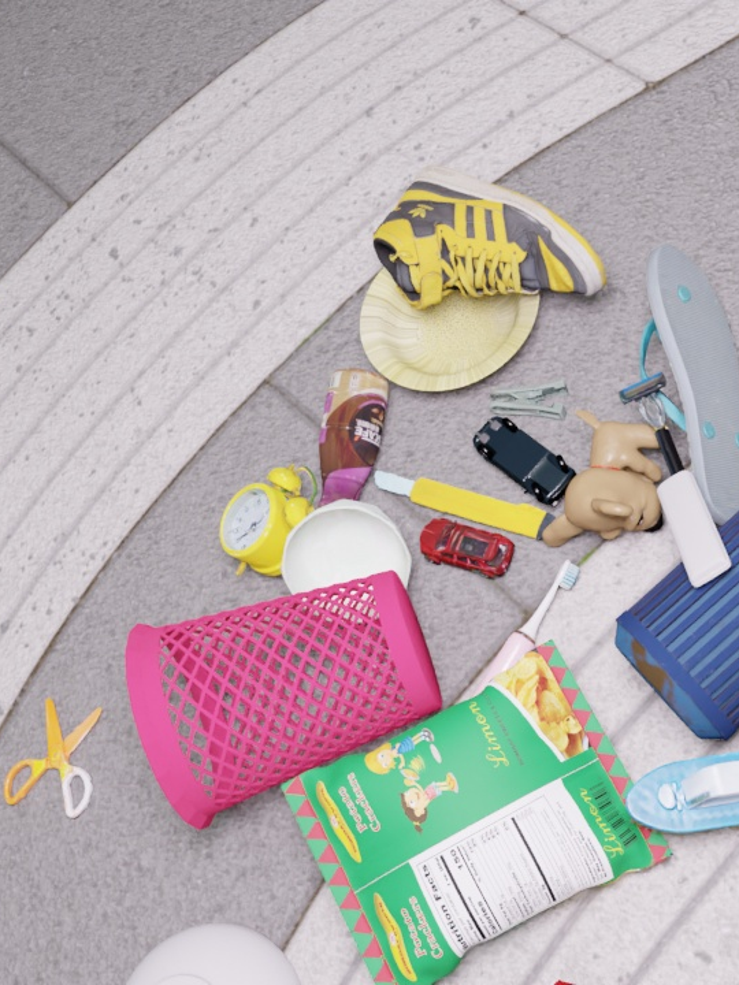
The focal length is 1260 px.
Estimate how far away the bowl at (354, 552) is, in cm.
115.1
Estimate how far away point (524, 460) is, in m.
1.146
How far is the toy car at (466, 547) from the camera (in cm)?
114.9
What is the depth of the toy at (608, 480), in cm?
109.9
